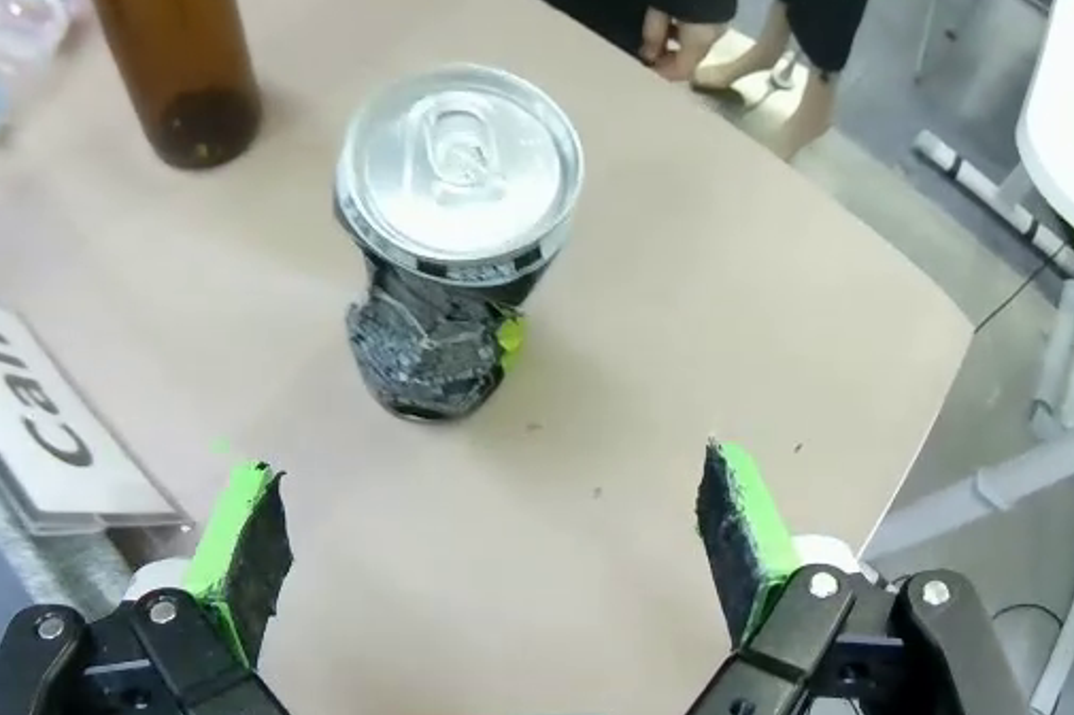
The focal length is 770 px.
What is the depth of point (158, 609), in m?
0.10
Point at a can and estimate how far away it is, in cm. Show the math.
Pixel: (460, 158)
Opposite edges: (337, 208), (542, 271)
Span in pixels = sqrt((542 - 337)^2 + (271 - 208)^2) = 214 px
Real span: about 4.9 cm
Depth = focal length * real span / span in pixels = 770 * 4.9 / 214 = 17.6 cm
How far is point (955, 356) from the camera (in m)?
0.30
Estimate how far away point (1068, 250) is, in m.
1.35
